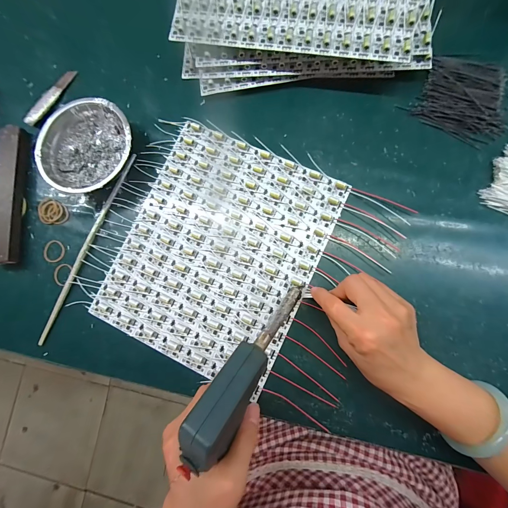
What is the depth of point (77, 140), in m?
0.320
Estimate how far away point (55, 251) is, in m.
0.342
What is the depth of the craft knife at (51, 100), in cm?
37.7
